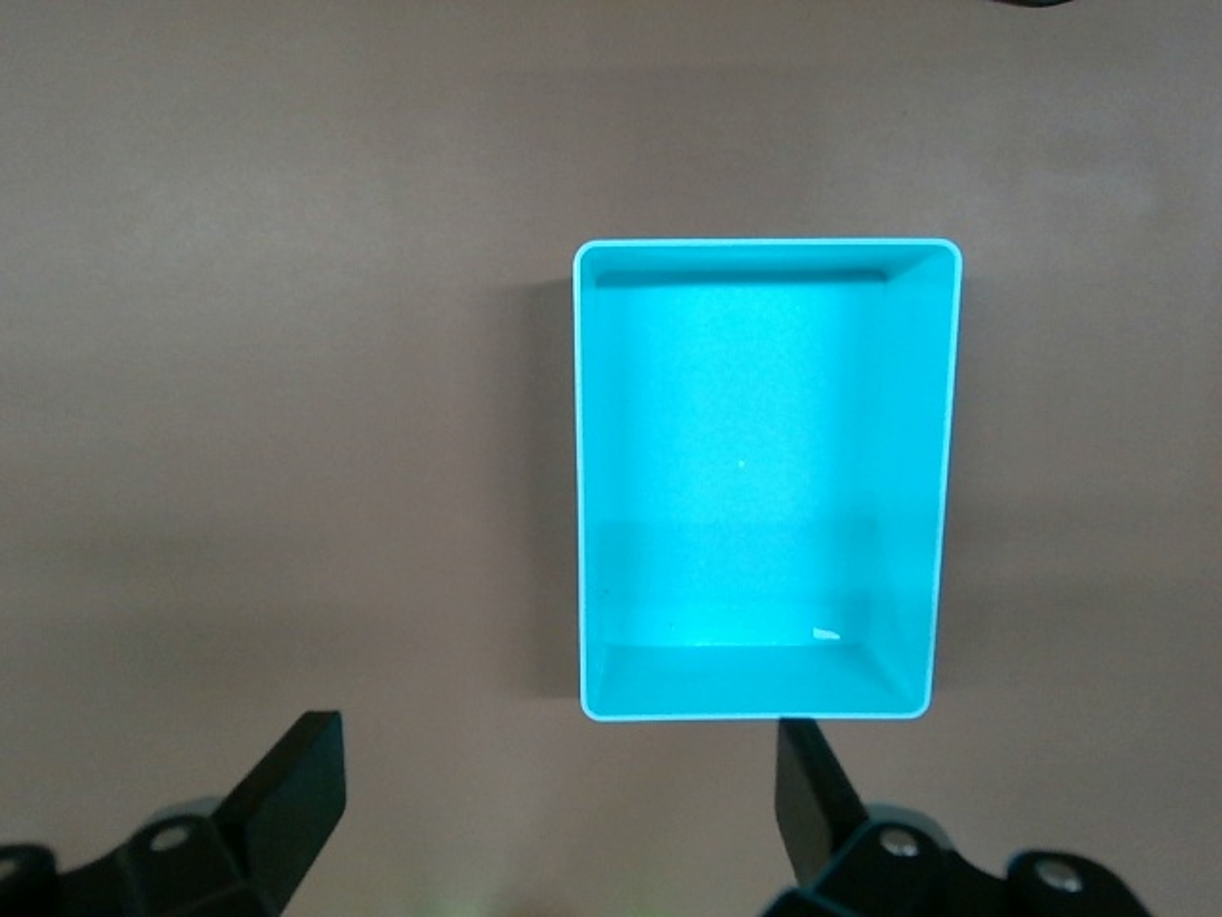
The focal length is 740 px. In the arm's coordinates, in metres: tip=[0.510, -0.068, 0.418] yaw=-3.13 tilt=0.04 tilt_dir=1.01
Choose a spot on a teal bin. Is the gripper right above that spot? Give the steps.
Teal bin: at (766, 381)
Going straight down, the gripper lands at: (607, 461)
Gap right in the image ≈ 0.121 m
Gap up in the image ≈ 0.061 m
Image right, in the arm's axes = (cos(yaw), sin(yaw)) = (cos(-3.13), sin(-3.13)) = (-1.000, -0.012)
Image up, in the arm's axes = (-sin(yaw), cos(yaw)) = (0.012, -1.000)
Move = gap right · image right + gap up · image up = 0.121 · (-1.000, -0.012) + 0.061 · (0.012, -1.000) = (-0.120, -0.062) m
Goal = tip + move = (0.510, -0.068) + (-0.120, -0.062) = (0.390, -0.130) m
Distance to move = √((-0.120)² + (-0.062)²) = 0.135 m
Lined up (within 0.02 m)? 0.135 ≥ 0.02, so no
